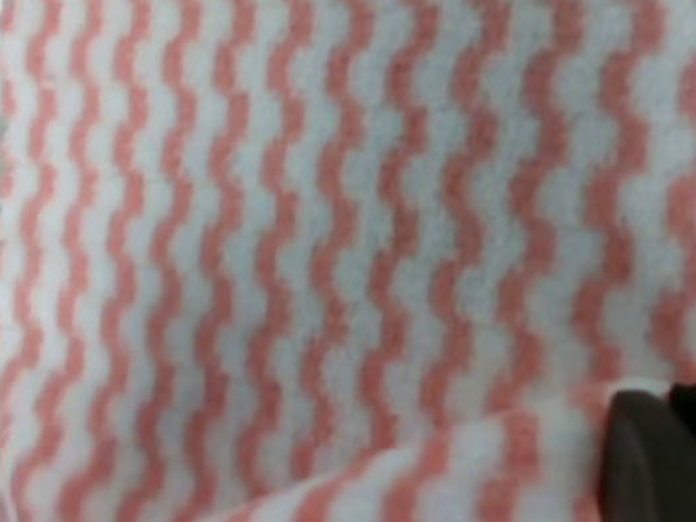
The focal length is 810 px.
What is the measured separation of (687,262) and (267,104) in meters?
0.10

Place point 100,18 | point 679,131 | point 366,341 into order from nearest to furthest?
1. point 679,131
2. point 366,341
3. point 100,18

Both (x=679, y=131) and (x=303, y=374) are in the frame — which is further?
(x=303, y=374)

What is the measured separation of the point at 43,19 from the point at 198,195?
0.07 meters

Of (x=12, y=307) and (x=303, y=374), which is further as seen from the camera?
(x=12, y=307)

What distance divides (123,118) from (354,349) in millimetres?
83

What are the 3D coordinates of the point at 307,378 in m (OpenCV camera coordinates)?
(-0.009, 0.026, 0.181)

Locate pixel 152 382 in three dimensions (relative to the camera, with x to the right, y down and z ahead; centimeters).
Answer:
(-4.8, 3.0, 19.8)

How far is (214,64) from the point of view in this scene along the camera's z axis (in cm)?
19.3

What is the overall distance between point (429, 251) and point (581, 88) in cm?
4.4

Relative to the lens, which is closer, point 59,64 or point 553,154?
point 553,154

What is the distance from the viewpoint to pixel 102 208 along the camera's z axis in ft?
0.67

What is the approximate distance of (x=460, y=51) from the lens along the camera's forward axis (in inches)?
6.72

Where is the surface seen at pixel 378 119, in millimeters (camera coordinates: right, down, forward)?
(7, -31, 177)

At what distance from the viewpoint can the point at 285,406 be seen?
7.20 inches

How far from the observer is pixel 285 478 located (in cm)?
18.2

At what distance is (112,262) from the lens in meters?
0.20

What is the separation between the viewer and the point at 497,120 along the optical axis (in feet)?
0.55

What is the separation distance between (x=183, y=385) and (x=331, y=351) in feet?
0.13

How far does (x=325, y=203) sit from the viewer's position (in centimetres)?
18.1

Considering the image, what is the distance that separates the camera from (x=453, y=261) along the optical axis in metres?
0.17

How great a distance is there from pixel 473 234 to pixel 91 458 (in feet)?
0.36

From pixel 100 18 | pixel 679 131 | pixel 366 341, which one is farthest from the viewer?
pixel 100 18
